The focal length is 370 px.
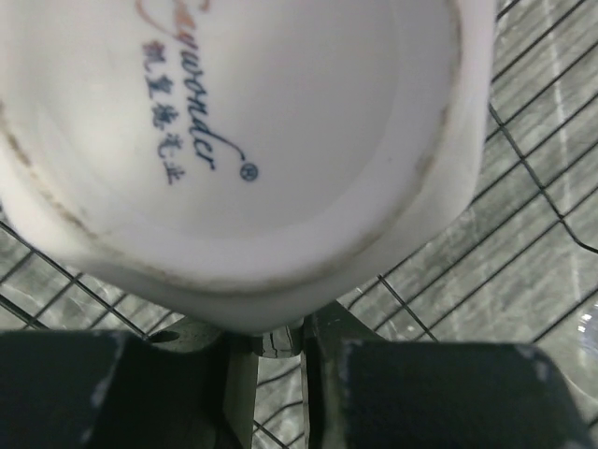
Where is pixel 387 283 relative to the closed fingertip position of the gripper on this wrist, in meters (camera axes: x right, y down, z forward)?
(0.071, 0.024, 0.117)

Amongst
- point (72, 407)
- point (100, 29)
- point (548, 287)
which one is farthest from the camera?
point (548, 287)

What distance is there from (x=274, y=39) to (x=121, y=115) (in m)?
0.03

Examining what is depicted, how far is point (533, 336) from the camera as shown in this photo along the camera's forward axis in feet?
0.99

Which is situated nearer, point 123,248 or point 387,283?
point 123,248

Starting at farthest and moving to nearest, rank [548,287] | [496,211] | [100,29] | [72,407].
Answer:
[548,287], [496,211], [100,29], [72,407]

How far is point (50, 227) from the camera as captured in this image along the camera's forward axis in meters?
0.06

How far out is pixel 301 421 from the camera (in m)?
0.29

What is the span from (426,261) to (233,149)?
0.23 meters

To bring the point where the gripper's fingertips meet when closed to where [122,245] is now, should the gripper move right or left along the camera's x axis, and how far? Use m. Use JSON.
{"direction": "left", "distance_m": 0.025}

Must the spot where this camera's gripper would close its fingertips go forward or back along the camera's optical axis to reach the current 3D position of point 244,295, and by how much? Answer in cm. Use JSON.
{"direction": "back", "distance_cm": 8.1}

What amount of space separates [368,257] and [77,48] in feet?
0.20

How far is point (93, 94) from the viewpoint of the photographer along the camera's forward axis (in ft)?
0.20

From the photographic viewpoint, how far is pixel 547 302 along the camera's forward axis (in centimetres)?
29.3

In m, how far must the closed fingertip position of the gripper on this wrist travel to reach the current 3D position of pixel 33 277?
0.18

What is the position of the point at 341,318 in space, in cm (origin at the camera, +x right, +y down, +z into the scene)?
(1.1, 2.2, 8.8)

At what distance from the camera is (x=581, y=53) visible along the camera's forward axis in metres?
0.24

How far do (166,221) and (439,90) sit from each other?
5.4cm

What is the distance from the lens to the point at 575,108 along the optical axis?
0.25m

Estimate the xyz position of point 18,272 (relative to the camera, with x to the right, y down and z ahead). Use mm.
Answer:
(-175, 29, 226)

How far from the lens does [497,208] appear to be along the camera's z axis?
0.856ft

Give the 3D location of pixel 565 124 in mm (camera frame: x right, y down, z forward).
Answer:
(185, -70, 250)

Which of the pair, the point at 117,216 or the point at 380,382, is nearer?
the point at 380,382

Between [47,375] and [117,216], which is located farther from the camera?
[117,216]

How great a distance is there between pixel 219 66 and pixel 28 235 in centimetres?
4.5

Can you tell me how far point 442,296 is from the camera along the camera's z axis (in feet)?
0.91

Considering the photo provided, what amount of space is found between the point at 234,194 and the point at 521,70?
0.25m
